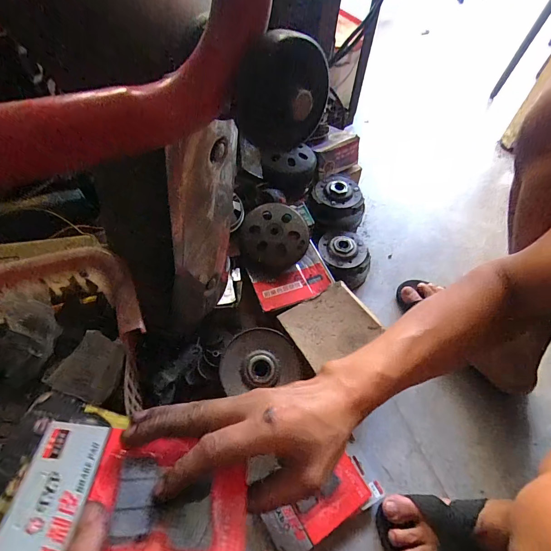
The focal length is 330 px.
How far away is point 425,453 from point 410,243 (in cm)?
47.1

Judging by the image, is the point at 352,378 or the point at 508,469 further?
the point at 508,469

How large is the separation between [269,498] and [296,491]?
21 millimetres

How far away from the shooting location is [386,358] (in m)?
0.325

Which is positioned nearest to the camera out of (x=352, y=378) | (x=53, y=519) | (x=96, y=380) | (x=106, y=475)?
(x=53, y=519)

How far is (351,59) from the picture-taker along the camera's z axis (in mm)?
1000

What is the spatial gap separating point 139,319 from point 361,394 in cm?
22.6

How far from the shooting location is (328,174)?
816mm

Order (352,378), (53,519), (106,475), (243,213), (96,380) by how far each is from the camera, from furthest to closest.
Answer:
(243,213)
(96,380)
(352,378)
(106,475)
(53,519)

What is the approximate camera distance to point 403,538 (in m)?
0.466

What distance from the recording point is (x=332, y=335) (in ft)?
1.883

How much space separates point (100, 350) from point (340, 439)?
0.819ft

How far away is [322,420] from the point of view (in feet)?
0.874

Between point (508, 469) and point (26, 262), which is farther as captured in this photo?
point (508, 469)

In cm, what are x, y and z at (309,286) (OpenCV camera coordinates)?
(6.5, 2.0, 62.9)

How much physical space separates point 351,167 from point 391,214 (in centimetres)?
16.4

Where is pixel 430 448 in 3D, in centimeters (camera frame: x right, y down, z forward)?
(26.3, 29.4, 56.3)

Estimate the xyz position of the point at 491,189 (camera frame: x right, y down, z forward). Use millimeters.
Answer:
(599, -238, 917)

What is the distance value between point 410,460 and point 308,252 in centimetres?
40.7

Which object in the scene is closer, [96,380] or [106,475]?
[106,475]

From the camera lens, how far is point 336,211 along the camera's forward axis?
0.743m

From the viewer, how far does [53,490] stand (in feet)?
0.738

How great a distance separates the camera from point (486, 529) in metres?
0.450
